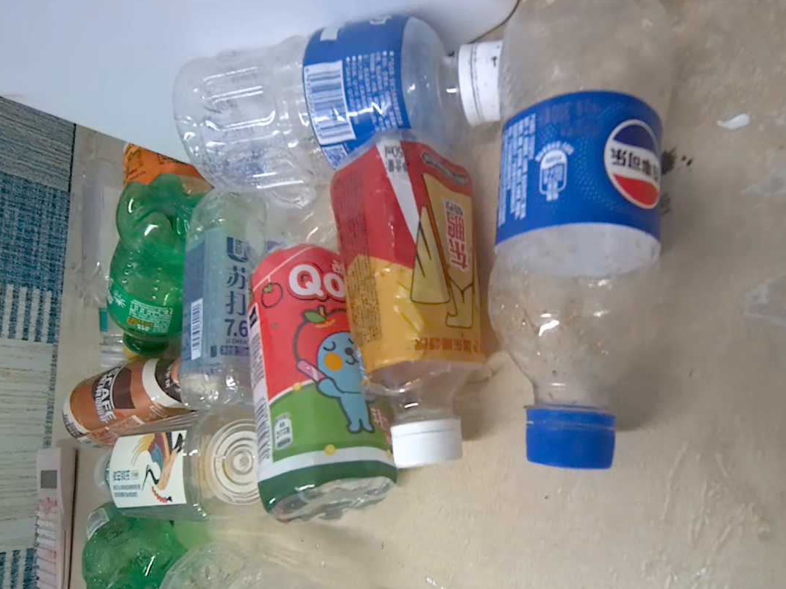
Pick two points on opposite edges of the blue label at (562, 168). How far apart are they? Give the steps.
True size ~ 5.2 cm
Edge pixels: (502, 168), (660, 168)
Apparent size = 660 - 502 = 158 px
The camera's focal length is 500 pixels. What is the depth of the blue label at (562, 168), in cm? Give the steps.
Distance = focal length * true size / apparent size = 500 * 5.2 / 158 = 16.5 cm
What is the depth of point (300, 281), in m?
0.24
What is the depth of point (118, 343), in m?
0.42
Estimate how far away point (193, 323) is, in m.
0.30
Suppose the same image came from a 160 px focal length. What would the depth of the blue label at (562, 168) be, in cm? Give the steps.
Distance = focal length * true size / apparent size = 160 * 5.2 / 158 = 5.3 cm
